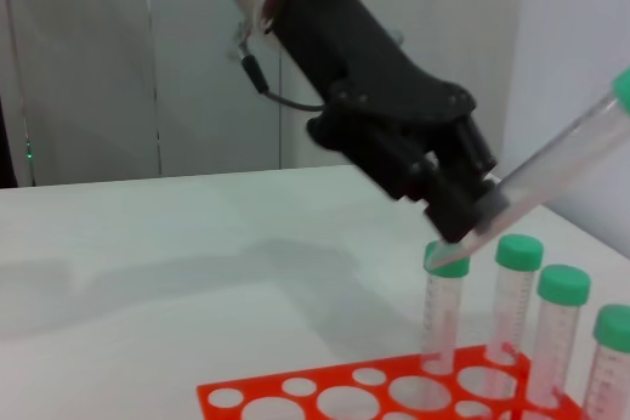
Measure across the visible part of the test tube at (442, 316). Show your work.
Actual size ≈ 1.6 cm
Edges: (423, 315), (457, 317)
Size in pixels = √((457 - 423)² + (317 - 315)²) = 34 px
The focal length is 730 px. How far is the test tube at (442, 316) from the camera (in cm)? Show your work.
Depth = focal length · actual size / size in pixels = 730 · 1.6 / 34 = 34.4 cm
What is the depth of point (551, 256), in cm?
65.7
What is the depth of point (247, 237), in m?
0.68
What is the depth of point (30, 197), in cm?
75.4
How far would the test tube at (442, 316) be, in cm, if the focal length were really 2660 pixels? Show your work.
Depth = focal length · actual size / size in pixels = 2660 · 1.6 / 34 = 125.2 cm
